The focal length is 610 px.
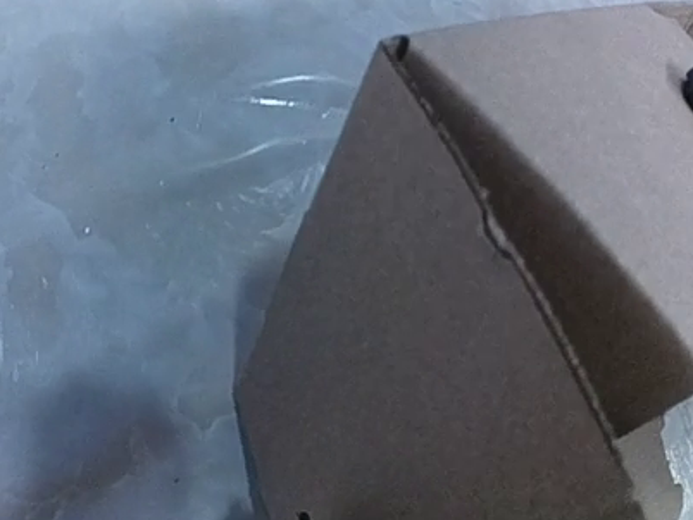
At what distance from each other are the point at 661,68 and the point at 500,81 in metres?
0.064

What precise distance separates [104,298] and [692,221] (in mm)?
126

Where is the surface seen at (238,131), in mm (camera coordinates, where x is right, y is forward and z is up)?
(-31, 170, 37)

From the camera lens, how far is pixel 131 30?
6.27 inches

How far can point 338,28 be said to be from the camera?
200 millimetres

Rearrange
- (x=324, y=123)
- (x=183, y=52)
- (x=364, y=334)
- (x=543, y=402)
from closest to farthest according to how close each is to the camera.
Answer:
(x=543, y=402), (x=364, y=334), (x=183, y=52), (x=324, y=123)

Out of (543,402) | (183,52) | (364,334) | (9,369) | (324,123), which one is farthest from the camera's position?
(324,123)

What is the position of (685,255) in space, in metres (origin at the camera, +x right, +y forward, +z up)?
(0.047, 0.075, 0.001)

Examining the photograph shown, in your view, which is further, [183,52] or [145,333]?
[183,52]

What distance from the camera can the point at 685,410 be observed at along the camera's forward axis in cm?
26.2

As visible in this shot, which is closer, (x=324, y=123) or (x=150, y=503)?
(x=150, y=503)

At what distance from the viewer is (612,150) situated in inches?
3.22

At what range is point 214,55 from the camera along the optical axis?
0.562 ft

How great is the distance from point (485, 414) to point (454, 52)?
48 mm

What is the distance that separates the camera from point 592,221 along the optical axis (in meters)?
0.069

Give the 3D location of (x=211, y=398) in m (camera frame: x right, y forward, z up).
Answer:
(-0.034, 0.148, -0.035)

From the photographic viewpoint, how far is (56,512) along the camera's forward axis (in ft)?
0.397

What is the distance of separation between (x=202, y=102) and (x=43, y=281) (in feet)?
0.222

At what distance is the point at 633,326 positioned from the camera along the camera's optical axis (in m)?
0.066

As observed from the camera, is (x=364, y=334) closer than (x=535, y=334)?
No

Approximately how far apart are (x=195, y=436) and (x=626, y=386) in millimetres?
108

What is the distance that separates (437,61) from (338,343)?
49 millimetres

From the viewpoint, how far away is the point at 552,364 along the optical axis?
6.5 cm
